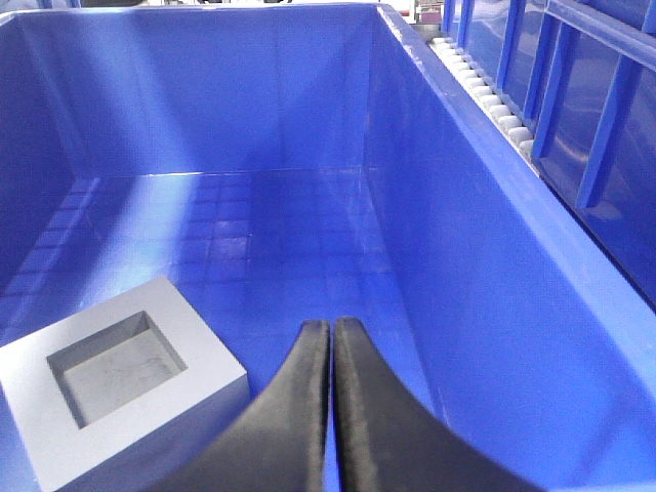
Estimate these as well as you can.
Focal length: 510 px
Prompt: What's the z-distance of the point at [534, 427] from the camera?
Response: 0.185 m

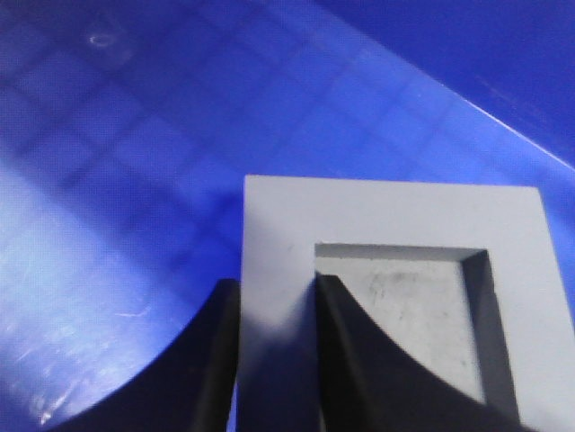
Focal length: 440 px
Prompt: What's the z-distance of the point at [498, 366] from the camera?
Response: 0.123 m

